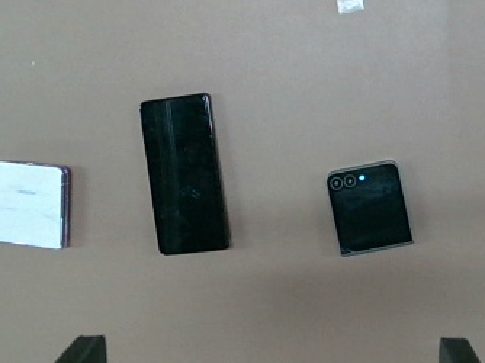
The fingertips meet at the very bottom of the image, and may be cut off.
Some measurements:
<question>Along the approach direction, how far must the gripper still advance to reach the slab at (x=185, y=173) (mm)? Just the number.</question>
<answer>397</answer>
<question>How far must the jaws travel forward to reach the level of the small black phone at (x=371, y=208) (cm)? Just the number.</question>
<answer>38.2</answer>
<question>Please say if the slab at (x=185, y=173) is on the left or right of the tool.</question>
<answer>left</answer>
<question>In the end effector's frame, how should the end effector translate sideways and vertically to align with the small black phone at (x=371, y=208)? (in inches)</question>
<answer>2.7 right, then 1.6 down</answer>
